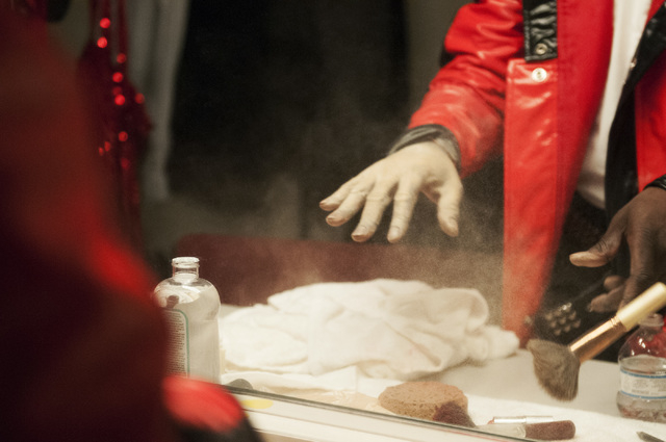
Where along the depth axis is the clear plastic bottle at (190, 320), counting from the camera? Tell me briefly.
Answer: Roughly 1105 millimetres.
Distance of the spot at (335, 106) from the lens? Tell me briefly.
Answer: It's 1140 millimetres away.
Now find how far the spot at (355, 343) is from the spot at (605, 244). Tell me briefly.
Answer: Just about 321 millimetres.
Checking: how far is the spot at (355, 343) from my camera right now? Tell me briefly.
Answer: It's 1163 millimetres away.
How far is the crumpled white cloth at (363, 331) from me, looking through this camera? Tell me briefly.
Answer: It's about 1165 millimetres away.
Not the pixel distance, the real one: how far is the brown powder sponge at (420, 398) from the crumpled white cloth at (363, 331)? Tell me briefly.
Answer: I'd say 134 millimetres.
